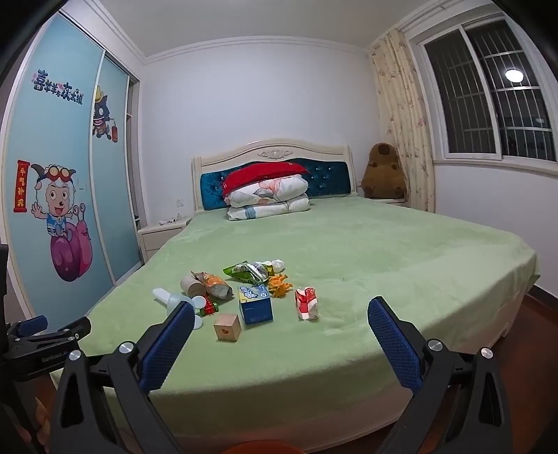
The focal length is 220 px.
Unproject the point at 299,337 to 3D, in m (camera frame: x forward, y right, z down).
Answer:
(0.323, 0.029, 0.153)

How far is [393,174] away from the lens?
2.09 meters

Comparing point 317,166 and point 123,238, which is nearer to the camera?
point 123,238

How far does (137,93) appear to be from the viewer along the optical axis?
1632 mm

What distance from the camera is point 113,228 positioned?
1.44m

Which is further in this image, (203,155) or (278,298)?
(203,155)

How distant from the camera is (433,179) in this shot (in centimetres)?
169.3

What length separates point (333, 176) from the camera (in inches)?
88.78

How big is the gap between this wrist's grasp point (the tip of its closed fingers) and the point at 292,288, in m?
0.38

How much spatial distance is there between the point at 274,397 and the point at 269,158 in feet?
7.27

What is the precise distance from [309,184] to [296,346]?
81.91 inches

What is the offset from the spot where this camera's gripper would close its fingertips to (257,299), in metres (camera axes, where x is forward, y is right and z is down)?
(0.236, -0.043, 0.061)

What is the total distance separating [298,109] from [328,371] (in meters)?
2.50

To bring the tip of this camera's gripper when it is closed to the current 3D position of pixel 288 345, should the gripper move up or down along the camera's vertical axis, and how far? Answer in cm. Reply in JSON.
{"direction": "down", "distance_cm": 12.4}

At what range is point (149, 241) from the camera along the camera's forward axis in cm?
181.7

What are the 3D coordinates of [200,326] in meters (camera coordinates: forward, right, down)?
(0.370, -0.156, 0.160)

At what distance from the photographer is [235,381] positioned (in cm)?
24.8

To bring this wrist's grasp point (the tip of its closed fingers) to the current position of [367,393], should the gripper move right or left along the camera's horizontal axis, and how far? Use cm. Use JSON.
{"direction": "right", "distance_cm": 15.2}

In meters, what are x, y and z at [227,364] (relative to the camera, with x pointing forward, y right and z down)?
(0.279, -0.082, 0.182)

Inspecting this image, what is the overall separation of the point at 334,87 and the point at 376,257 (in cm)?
243.7

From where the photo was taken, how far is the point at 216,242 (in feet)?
3.29

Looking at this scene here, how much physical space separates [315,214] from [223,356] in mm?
1306

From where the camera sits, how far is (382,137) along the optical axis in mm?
2286

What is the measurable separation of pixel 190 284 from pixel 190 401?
0.921 ft

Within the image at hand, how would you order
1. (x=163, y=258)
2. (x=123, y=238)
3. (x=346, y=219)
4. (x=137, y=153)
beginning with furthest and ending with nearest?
(x=137, y=153)
(x=123, y=238)
(x=346, y=219)
(x=163, y=258)

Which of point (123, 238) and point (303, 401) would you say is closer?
point (303, 401)

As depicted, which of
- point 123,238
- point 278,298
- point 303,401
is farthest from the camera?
point 123,238
